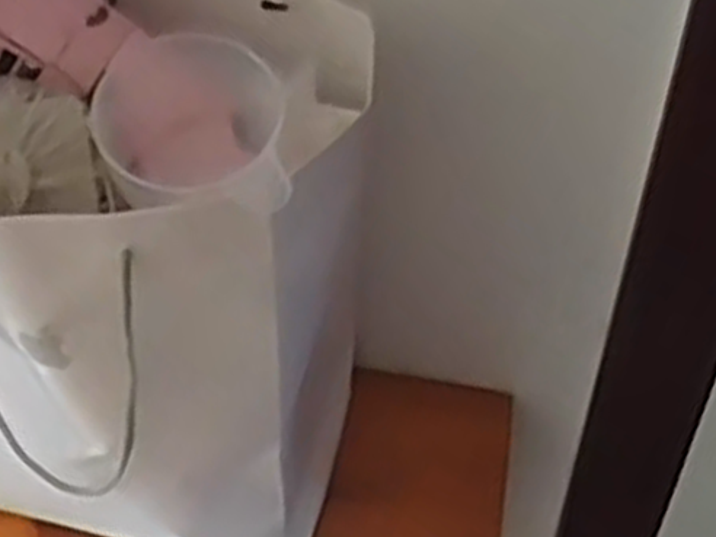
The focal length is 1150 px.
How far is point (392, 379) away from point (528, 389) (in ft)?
0.28

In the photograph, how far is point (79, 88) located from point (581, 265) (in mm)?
332

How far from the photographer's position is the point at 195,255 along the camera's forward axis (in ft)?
1.47

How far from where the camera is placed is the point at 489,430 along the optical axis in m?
0.70

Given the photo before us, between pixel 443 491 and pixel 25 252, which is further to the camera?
pixel 443 491

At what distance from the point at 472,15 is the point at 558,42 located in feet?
0.16

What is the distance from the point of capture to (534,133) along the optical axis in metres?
0.65

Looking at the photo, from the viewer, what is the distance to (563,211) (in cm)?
67.6

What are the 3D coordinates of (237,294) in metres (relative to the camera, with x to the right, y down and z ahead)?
(-0.049, 0.011, 0.466)

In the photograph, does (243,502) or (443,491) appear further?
(443,491)

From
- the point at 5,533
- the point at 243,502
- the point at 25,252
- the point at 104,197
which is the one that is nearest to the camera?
the point at 25,252

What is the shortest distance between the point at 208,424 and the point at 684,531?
1.09 meters

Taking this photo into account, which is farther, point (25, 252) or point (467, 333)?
point (467, 333)

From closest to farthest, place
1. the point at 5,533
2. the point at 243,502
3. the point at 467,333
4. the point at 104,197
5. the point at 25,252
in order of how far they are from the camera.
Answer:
the point at 25,252 < the point at 104,197 < the point at 243,502 < the point at 5,533 < the point at 467,333

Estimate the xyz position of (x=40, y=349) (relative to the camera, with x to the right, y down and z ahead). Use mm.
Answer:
(-133, 34, 478)

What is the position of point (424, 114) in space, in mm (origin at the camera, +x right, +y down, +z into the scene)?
(37, -86, 636)

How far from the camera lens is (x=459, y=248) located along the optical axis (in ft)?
2.26

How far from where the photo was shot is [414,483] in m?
0.68

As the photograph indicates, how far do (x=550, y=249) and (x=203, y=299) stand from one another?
0.952 feet

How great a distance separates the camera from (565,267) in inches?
27.36

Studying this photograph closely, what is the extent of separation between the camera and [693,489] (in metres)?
1.49

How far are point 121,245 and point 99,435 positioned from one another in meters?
0.12

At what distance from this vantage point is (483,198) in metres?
0.67
